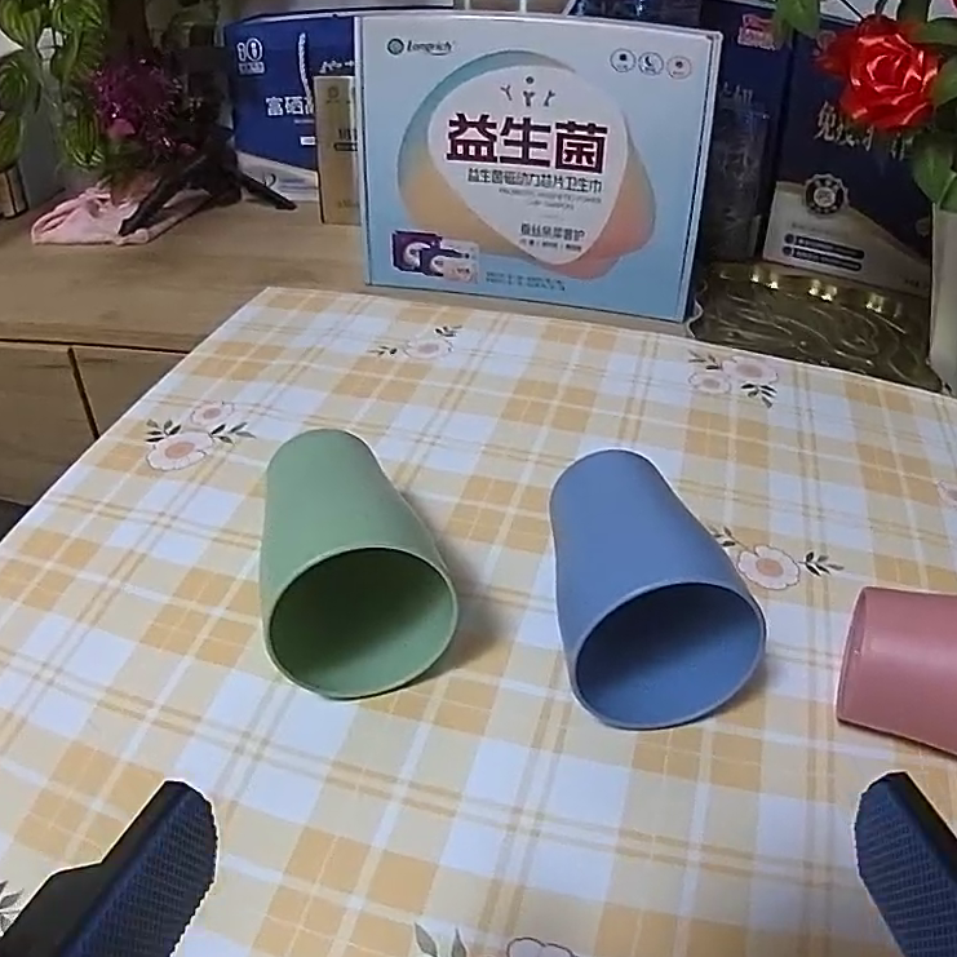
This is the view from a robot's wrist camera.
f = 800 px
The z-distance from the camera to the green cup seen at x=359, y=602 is 12.6 in.
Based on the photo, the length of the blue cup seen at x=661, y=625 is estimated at 4.5 in.
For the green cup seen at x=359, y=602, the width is 2.5 in.
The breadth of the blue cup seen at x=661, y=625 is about 2.4 in.
